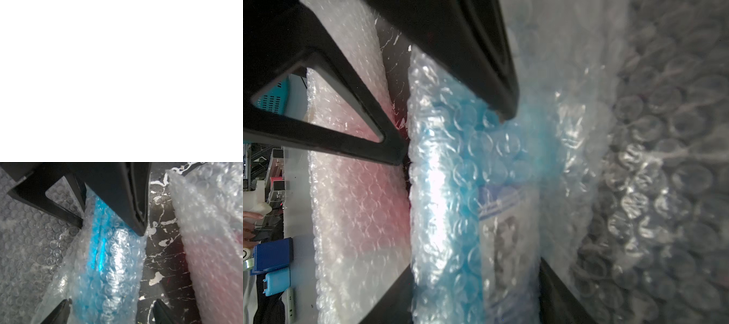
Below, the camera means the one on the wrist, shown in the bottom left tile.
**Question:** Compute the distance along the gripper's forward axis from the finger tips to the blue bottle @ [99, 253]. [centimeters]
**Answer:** 1.7 centimeters

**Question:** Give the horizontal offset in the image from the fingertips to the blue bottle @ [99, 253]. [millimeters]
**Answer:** left 11 millimeters

